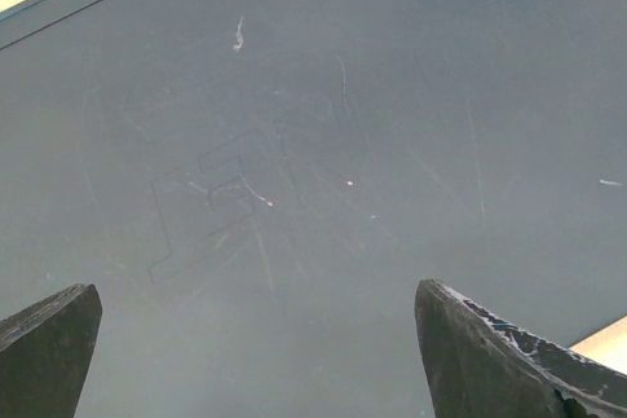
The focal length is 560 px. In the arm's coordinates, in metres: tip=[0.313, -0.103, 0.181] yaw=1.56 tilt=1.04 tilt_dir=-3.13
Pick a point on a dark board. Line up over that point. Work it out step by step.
Dark board: pixel (462, 83)
Going straight down, the gripper lands at: (276, 303)
Error right in the picture: about 0.095 m
Error up in the picture: about 0.112 m
Picture right, in the arm's axes = (cos(yaw), sin(yaw)) = (cos(1.56), sin(1.56)) = (0.011, 1.000)
Picture up, in the arm's axes = (-sin(yaw), cos(yaw)) = (-1.000, 0.011)
Move = error right * picture right + error up * picture up = 0.095 * (0.011, 1.000) + 0.112 * (-1.000, 0.011) = (-0.111, 0.096) m
Goal = tip + move = (0.313, -0.103) + (-0.111, 0.096) = (0.202, -0.007) m
Distance to move = sqrt((-0.111)^2 + 0.096^2) = 0.147 m
Lined up before the move (within 0.02 m)? 0.147 >= 0.02, so no
